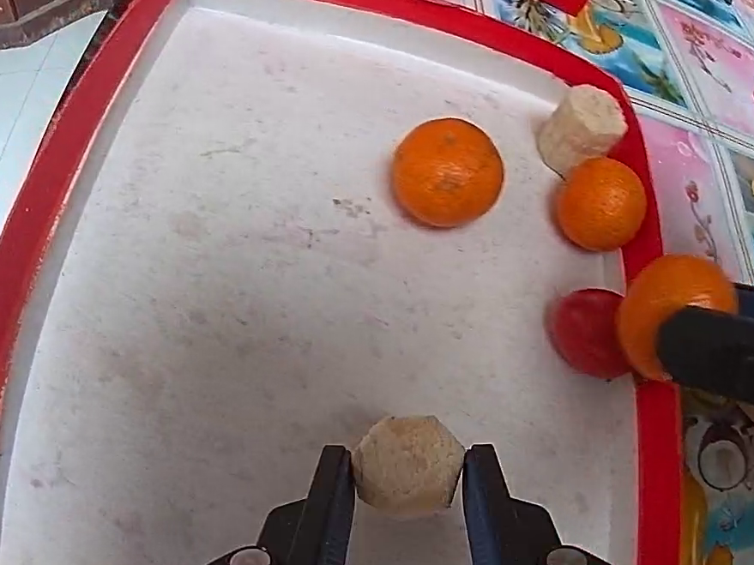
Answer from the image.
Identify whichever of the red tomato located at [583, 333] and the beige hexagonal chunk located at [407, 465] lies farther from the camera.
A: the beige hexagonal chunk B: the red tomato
B: the red tomato
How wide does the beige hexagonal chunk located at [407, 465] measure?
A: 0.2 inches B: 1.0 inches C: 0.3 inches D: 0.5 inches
B: 1.0 inches
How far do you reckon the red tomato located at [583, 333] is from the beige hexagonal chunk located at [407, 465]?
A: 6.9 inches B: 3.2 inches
B: 3.2 inches
